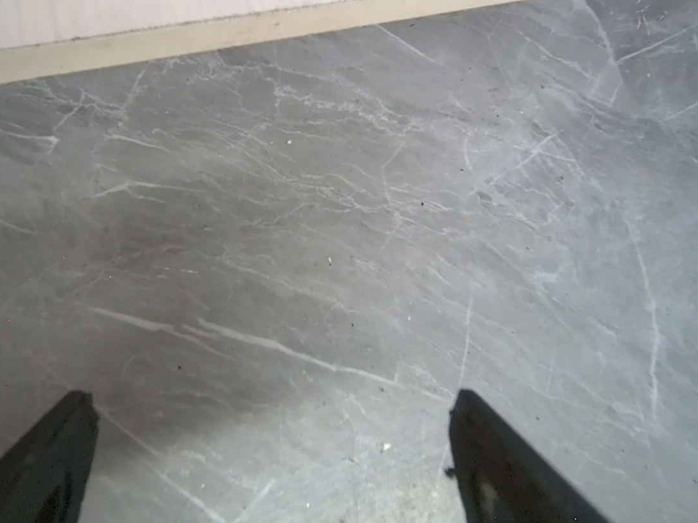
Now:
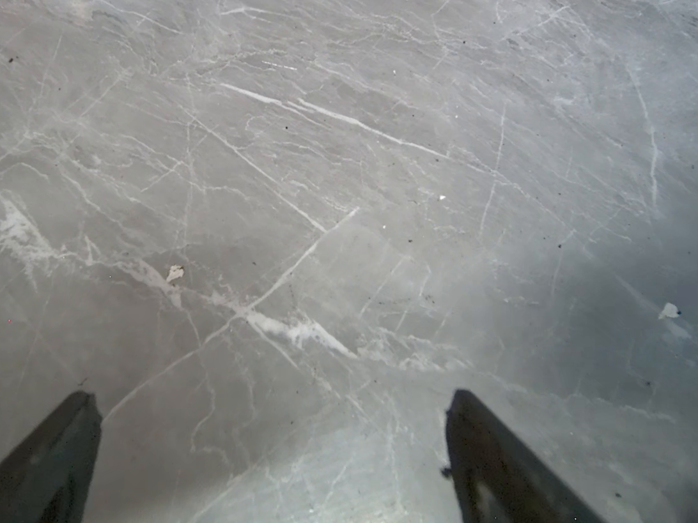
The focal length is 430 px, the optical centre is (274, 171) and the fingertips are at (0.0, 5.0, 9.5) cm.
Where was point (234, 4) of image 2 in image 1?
[114, 179]
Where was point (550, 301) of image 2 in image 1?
out of view
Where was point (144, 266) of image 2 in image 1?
out of view
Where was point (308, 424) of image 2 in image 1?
out of view
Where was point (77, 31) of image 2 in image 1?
out of view
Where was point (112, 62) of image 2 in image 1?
out of view
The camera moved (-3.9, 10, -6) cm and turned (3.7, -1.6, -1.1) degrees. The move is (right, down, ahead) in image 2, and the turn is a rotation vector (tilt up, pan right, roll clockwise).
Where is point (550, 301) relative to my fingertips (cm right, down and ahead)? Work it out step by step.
In image 1: out of view, so can't triangulate
Depth ≈ 21.1 cm
Right of the camera ≈ 13.6 cm
Down from the camera ≈ 6.0 cm
From the fingertips = (right, down, depth) − fingertips = (13.6, 6.0, 21.1) − (0.0, 5.0, 9.5) = (13.6, 1.0, 11.6) cm
Between the fingers? no
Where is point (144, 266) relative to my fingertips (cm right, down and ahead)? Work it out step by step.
In image 1: out of view, so can't triangulate
Depth ≈ 18.7 cm
Right of the camera ≈ -5.7 cm
Down from the camera ≈ 3.9 cm
From the fingertips = (right, down, depth) − fingertips = (-5.7, 3.9, 18.7) − (0.0, 5.0, 9.5) = (-5.7, -1.1, 9.2) cm
Between the fingers? no
